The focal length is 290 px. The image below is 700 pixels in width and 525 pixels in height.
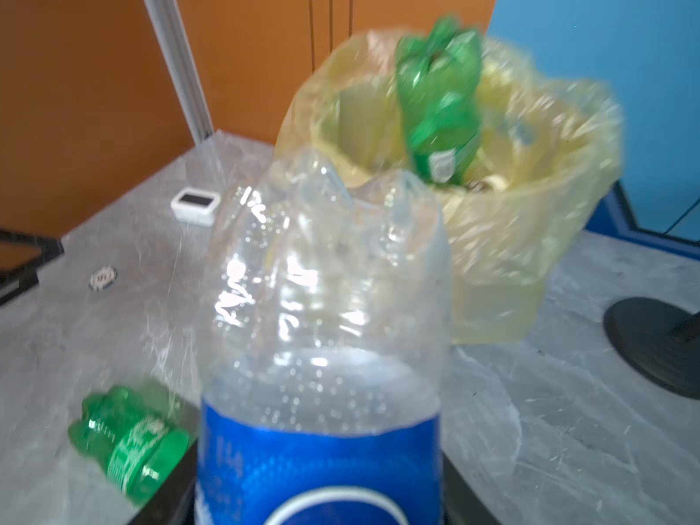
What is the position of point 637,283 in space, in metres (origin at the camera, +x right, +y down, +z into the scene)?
(0.391, 0.026, 0.460)

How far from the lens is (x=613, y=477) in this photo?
12.27 inches

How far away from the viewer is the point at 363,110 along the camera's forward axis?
28.1cm

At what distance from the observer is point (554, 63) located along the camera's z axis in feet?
1.372

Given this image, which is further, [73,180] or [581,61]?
[73,180]

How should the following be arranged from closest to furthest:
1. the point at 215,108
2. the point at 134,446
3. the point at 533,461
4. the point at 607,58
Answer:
the point at 134,446, the point at 533,461, the point at 607,58, the point at 215,108

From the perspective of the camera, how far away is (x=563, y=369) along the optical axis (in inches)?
14.76

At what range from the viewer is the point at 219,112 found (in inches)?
27.55

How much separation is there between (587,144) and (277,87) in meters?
0.566

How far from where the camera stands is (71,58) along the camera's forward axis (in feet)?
1.484

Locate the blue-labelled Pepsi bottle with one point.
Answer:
(322, 327)

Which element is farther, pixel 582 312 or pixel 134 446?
pixel 582 312

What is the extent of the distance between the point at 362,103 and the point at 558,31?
0.304m

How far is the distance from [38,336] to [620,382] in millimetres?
724

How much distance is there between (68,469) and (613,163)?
1.683ft

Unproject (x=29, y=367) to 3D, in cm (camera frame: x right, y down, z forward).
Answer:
(-41.2, 12.7, 33.1)

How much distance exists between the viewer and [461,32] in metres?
0.237

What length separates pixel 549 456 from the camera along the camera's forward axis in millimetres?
317
